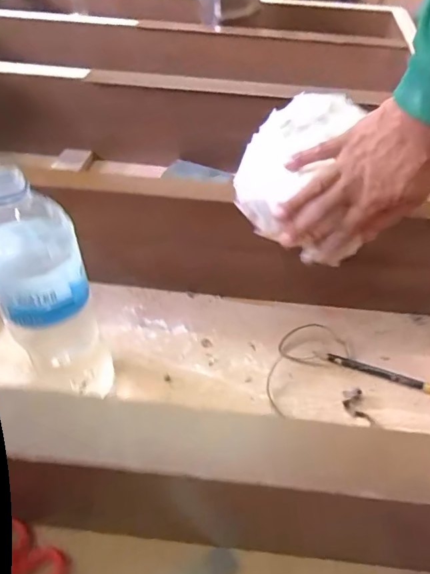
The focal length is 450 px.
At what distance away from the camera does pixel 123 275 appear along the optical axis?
593mm

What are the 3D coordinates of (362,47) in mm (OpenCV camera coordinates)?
(300, -486, 897)

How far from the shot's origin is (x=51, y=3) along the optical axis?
1.102 metres

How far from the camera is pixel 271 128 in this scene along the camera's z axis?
49.5 cm

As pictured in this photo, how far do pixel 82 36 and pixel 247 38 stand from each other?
337mm

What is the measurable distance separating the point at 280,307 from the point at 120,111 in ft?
1.406

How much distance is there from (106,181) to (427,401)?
0.430 meters

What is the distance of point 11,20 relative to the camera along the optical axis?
0.944m

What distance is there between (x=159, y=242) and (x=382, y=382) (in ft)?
1.002

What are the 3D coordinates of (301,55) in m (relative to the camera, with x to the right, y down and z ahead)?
(0.177, -0.474, 0.911)

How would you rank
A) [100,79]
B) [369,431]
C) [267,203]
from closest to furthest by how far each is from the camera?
[369,431], [267,203], [100,79]

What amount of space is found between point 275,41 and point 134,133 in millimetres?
381

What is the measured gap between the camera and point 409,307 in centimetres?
57.0

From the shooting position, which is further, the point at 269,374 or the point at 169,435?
the point at 269,374

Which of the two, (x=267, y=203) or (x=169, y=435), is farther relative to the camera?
(x=267, y=203)

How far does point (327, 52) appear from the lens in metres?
0.905

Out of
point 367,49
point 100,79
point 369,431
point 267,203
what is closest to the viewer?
point 369,431

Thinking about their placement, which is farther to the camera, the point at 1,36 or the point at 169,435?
the point at 1,36

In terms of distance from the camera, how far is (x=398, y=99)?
1.343ft

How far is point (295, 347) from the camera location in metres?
0.532

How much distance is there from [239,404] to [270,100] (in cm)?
48.1

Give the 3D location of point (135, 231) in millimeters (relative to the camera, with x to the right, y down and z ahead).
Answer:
(-93, -66, 539)

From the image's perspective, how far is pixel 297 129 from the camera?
1.600ft
